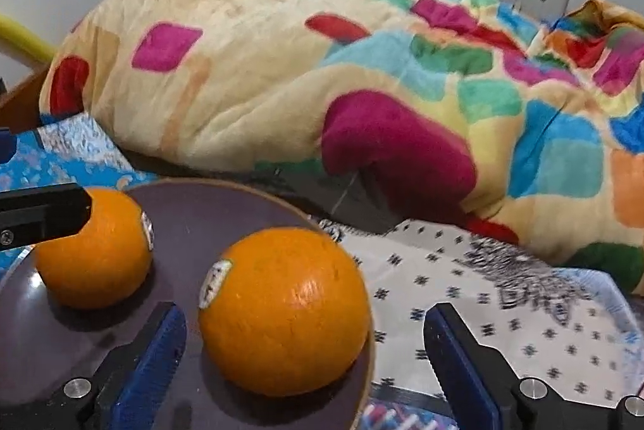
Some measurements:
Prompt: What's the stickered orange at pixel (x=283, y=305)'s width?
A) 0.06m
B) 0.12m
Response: A) 0.06m

